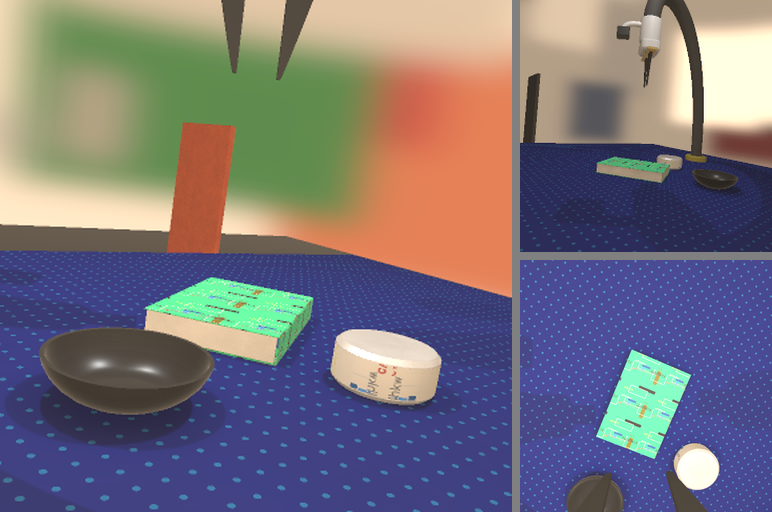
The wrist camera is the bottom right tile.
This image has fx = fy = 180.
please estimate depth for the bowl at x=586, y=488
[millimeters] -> 367mm
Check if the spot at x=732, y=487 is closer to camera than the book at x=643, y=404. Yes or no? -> no
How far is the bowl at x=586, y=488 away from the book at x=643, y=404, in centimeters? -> 21.5cm
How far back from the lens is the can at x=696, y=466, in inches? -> 13.7in
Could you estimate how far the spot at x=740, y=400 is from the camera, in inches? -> 15.0in
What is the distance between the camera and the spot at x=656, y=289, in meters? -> 0.350m
